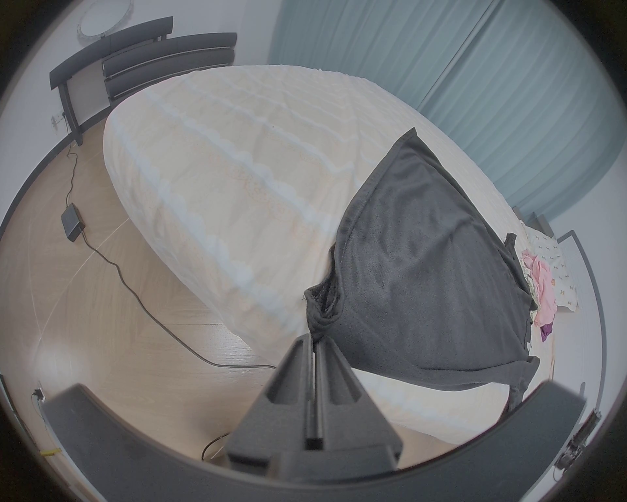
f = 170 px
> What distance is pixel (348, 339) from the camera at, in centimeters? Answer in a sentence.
Pixel (348, 339) has a depth from the camera of 10.6 centimeters.
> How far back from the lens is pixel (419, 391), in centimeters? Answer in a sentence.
From the lens, pixel (419, 391) is about 10.4 centimeters away.
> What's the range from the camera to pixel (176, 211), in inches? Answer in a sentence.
In this image, the depth of pixel (176, 211) is roughly 4.7 inches.
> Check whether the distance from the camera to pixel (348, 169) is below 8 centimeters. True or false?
false
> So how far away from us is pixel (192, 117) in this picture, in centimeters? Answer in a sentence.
The estimated depth of pixel (192, 117) from the camera is 15.7 centimeters.
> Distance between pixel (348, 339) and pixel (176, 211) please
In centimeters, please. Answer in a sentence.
distance from pixel (348, 339) to pixel (176, 211) is roughly 16.8 centimeters
